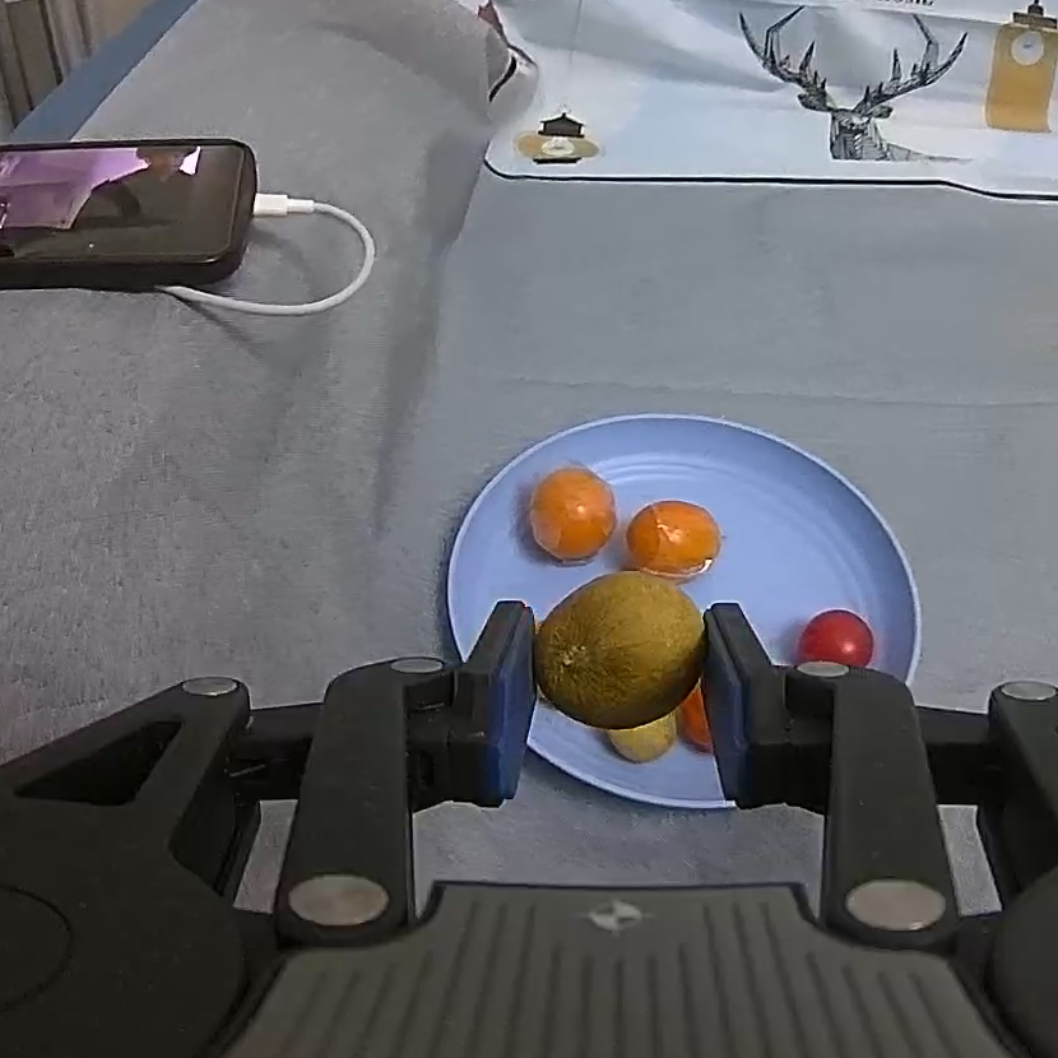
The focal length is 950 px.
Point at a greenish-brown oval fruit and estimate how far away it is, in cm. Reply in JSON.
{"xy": [620, 650], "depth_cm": 12.9}
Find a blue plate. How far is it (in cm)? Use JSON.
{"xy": [817, 476], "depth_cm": 43.9}
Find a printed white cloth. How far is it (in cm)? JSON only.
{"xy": [1034, 55], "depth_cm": 71.0}
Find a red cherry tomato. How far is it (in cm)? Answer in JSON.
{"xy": [836, 637], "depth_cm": 37.4}
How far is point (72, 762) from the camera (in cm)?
7.6
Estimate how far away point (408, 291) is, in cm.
43.9
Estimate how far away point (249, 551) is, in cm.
28.8
